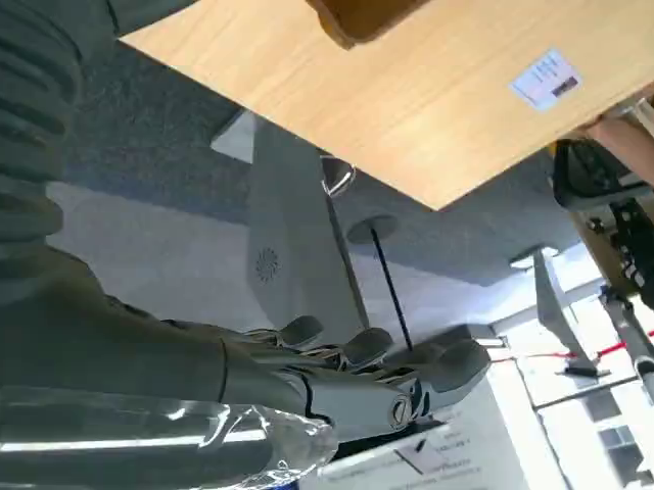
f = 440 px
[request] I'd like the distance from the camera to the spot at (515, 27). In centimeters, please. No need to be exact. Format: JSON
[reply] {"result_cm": 37}
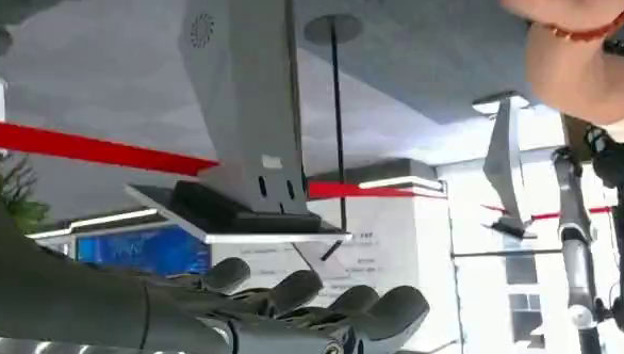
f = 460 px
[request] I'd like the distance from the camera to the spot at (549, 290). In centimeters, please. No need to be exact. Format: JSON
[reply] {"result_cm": 496}
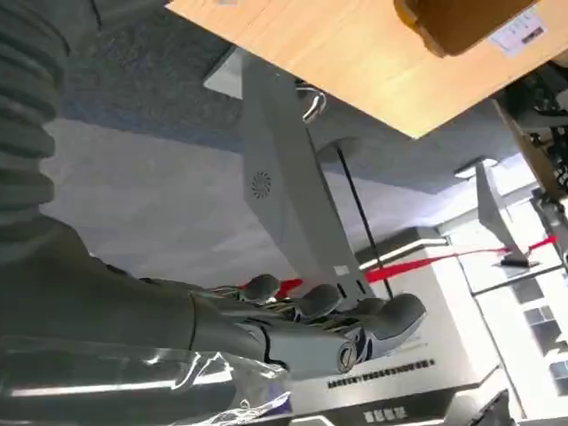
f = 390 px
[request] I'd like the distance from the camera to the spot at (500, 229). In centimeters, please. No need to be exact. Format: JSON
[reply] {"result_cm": 313}
